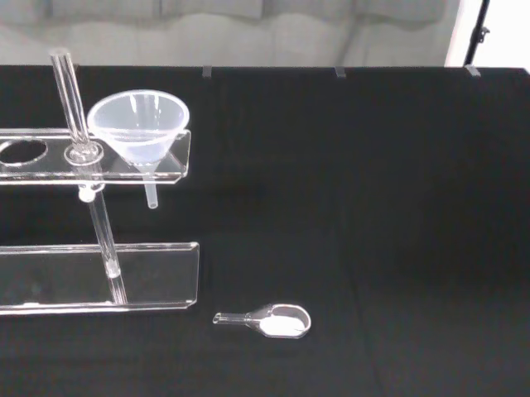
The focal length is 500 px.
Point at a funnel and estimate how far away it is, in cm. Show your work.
Location: (138, 121)
Endpoints: (108, 96), (171, 144)
Span in the image = √((171 - 108)² + (144 - 96)²) = 79 px
Actual span ≈ 7.8 cm
Depth = focal length × actual span / span in the image = 500 × 7.8 / 79 = 49.4 cm
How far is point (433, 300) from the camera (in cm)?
60.1
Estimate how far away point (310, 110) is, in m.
0.915
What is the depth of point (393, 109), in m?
0.932
